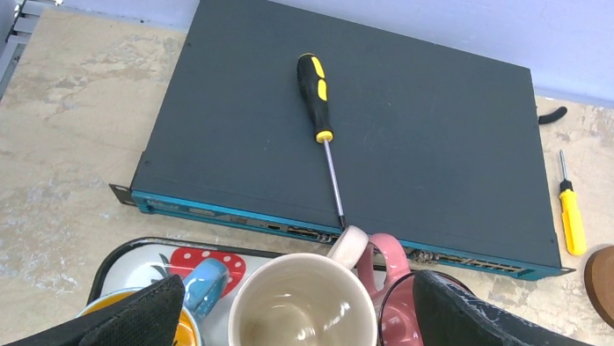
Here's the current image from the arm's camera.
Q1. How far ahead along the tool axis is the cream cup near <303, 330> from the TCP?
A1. Around 7.7 centimeters to go.

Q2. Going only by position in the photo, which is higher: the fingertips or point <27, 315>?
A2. The fingertips are higher in the photo.

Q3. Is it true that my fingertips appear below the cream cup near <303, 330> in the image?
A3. No.

